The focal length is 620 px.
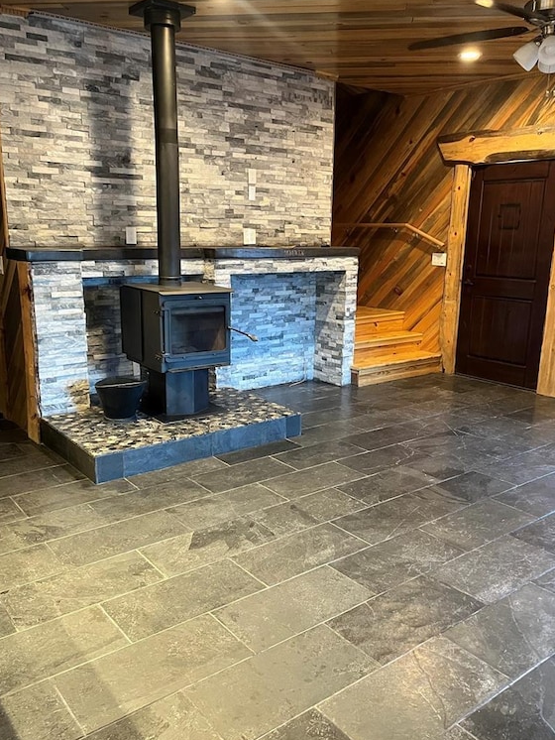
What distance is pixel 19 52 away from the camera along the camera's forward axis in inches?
160

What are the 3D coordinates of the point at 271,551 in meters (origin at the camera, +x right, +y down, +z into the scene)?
(-0.03, 0.84, 2.85)

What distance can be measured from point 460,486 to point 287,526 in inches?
45.5

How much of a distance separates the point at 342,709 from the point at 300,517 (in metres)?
1.31

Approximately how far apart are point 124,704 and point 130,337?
112 inches

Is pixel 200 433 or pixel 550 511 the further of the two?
pixel 200 433

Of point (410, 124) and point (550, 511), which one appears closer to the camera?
point (550, 511)

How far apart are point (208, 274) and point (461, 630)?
327 centimetres

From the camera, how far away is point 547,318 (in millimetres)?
5557

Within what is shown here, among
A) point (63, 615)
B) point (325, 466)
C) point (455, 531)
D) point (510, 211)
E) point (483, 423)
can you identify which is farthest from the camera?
point (510, 211)

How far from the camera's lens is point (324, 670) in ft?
6.86

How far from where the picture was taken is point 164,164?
4.04m

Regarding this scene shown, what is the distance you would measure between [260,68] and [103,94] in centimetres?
143

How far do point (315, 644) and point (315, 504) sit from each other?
1.16 meters

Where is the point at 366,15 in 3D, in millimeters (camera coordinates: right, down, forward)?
(563, -2250, 3959)

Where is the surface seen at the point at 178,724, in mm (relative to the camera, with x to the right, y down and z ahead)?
(-297, 1069, 1832)

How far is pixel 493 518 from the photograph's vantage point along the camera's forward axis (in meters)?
3.23

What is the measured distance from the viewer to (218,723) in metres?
1.84

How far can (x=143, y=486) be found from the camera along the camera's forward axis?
3.53 meters

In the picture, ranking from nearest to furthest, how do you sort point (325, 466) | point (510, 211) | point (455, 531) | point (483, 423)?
1. point (455, 531)
2. point (325, 466)
3. point (483, 423)
4. point (510, 211)

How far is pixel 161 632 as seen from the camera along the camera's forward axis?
89.0 inches

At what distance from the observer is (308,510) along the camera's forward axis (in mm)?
3272

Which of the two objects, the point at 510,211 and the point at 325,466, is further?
the point at 510,211
